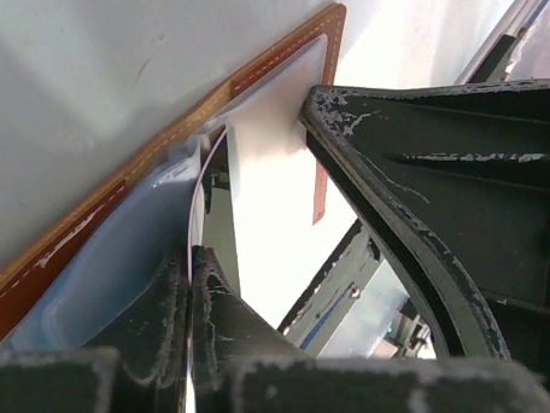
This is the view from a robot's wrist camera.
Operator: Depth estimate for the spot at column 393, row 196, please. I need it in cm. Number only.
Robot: 15.5
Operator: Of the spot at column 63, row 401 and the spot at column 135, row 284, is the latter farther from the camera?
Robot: yes
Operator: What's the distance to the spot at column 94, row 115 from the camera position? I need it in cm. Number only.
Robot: 10.5
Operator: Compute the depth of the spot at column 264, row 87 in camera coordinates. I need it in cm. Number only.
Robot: 15.6
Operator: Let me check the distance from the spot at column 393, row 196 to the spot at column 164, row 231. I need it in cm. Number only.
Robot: 6.6
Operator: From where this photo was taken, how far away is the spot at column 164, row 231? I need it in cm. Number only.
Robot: 13.6
